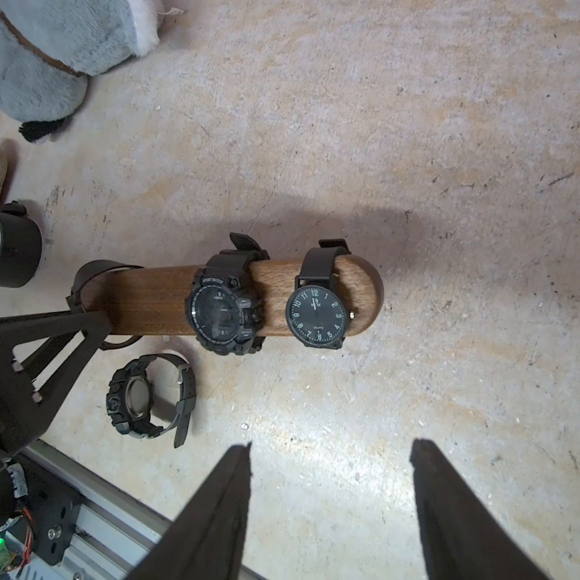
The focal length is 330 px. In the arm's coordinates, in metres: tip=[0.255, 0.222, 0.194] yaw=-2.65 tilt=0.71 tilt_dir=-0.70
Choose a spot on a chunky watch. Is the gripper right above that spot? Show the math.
Chunky watch: pixel (129, 399)
Spot straight below the gripper: (396, 394)
Error right in the image ≈ -0.238 m
Error up in the image ≈ -0.012 m
Image right, in the arm's axes = (cos(yaw), sin(yaw)) = (cos(-2.65), sin(-2.65)) = (-0.882, -0.472)
Image up, in the arm's axes = (-sin(yaw), cos(yaw)) = (0.472, -0.882)
Move = error right × image right + error up × image up = -0.238 × (-0.882, -0.472) + (-0.012) × (0.472, -0.882) = (0.204, 0.123) m
Target = tip + move = (0.255, 0.222) + (0.204, 0.123) = (0.459, 0.345) m
Distance to move = √(0.204² + 0.123²) = 0.238 m
Lined up (within 0.02 m)? 0.238 ≥ 0.02, so no
